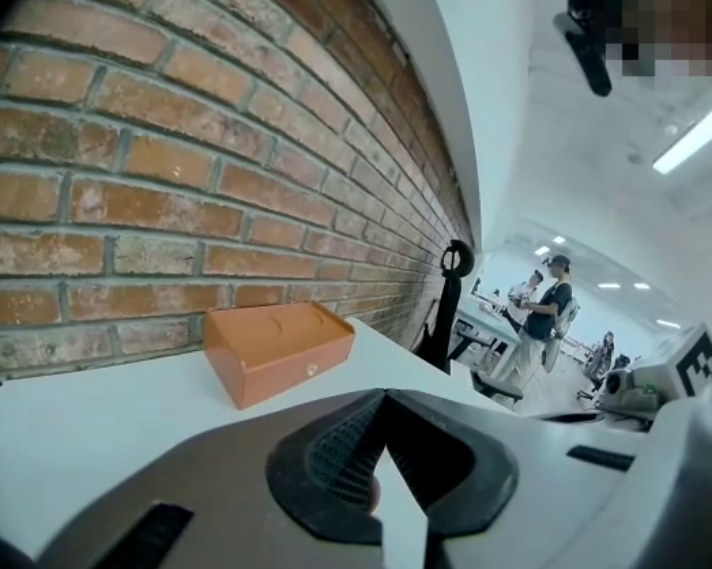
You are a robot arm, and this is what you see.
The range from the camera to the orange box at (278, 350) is 28.5 centimetres.
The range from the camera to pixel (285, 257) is 38.1 centimetres.
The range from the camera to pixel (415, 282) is 107.0 centimetres.
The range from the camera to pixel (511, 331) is 148.3 centimetres.
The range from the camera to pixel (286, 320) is 37.1 centimetres.
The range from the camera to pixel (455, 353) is 126.9 centimetres.
